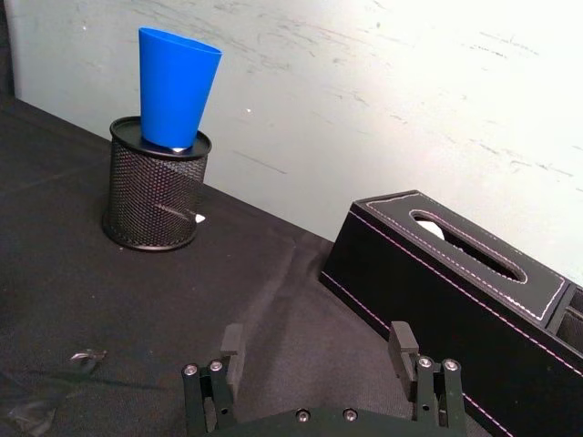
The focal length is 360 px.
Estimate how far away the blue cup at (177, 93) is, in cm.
26.5
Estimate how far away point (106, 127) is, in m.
0.82
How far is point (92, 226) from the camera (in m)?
0.33
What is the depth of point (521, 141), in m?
0.55
